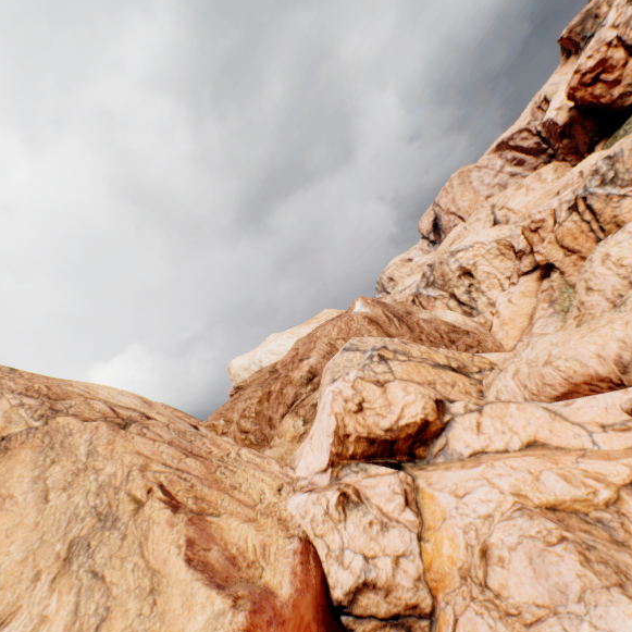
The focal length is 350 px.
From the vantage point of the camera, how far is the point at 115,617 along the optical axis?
263 inches

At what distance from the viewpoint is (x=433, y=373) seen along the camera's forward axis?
15.5m

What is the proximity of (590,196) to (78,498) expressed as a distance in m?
34.5

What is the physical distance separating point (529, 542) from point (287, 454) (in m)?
11.5

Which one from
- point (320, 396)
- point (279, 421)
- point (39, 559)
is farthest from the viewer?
point (279, 421)

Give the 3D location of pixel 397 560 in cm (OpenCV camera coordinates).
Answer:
(231, 685, 963)

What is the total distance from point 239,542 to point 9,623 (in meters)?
4.59

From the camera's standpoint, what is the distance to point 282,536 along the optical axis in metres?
10.1

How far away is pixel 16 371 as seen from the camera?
17.1 meters

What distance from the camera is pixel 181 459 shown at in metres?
12.0

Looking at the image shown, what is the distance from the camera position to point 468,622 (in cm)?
757

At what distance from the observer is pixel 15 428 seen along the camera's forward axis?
12599 millimetres

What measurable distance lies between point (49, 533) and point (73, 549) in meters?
0.99

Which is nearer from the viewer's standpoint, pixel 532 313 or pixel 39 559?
pixel 39 559

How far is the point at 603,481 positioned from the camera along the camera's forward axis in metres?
8.21

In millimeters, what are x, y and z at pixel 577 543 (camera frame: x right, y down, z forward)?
(5417, 4712, 6987)

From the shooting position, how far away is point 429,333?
79.4 ft

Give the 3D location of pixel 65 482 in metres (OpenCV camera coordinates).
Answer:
(-7.04, 4.71, 10.10)

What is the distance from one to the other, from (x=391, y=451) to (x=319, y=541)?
153 inches

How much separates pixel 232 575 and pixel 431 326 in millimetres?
20610

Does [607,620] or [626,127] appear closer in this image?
[607,620]

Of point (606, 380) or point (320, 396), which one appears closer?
point (606, 380)

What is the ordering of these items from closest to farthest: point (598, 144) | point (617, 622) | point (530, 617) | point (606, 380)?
point (617, 622), point (530, 617), point (606, 380), point (598, 144)
